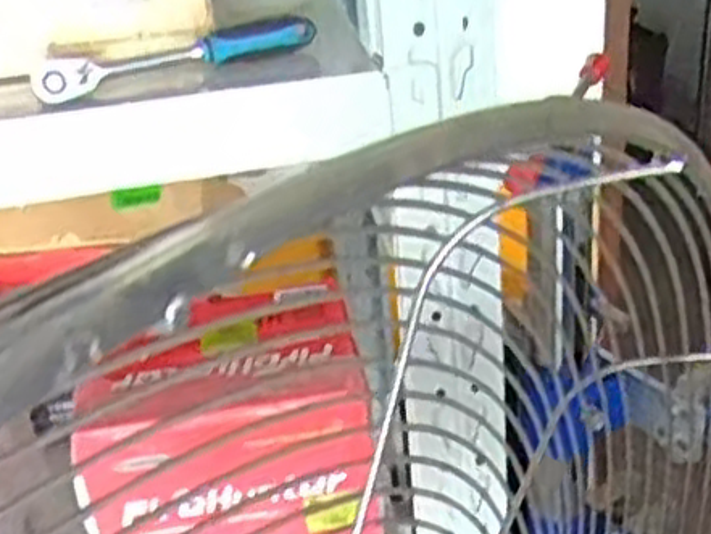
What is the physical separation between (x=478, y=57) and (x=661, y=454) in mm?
612

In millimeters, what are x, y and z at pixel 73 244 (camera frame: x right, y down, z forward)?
(-273, -22, 1038)

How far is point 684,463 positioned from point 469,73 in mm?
625

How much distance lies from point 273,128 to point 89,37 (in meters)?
0.160

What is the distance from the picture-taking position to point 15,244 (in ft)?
3.493

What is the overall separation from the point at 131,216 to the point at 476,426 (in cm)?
38.6

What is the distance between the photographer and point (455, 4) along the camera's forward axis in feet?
2.180

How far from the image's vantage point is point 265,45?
2.329ft

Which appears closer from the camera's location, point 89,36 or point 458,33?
point 458,33

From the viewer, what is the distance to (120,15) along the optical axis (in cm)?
73.8

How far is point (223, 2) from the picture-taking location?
33.90 inches

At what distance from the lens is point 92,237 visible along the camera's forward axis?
1.030 metres

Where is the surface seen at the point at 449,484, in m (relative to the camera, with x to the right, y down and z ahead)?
(0.077, 0.180, 0.863)

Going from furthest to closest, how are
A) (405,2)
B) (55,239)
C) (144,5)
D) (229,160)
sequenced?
1. (55,239)
2. (229,160)
3. (144,5)
4. (405,2)

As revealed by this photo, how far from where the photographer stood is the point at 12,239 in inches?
41.83

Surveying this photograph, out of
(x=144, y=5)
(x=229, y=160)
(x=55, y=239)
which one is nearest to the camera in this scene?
(x=144, y=5)

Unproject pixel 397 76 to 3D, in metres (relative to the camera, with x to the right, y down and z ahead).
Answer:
(0.028, -0.126, 0.691)

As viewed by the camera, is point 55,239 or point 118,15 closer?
point 118,15

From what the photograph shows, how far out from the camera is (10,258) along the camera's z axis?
3.569 ft

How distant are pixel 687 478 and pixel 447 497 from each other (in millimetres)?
402

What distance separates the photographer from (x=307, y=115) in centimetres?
77.9

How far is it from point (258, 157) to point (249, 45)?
169mm
